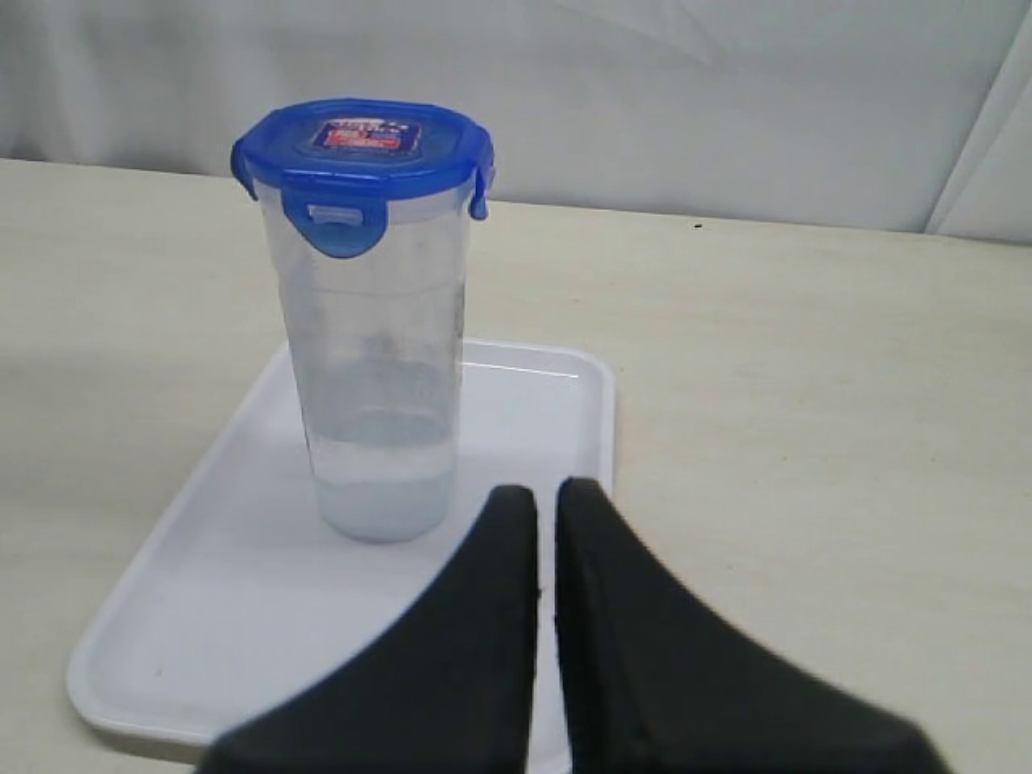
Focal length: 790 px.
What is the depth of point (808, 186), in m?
0.695
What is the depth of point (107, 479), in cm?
40.1
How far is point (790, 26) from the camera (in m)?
0.615
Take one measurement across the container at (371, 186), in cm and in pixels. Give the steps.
Physical size: about 18.9 cm
Opposite edges: (319, 508), (370, 100)
Size in the image = sqrt((370 - 319)^2 + (508 - 100)^2) = 411 px
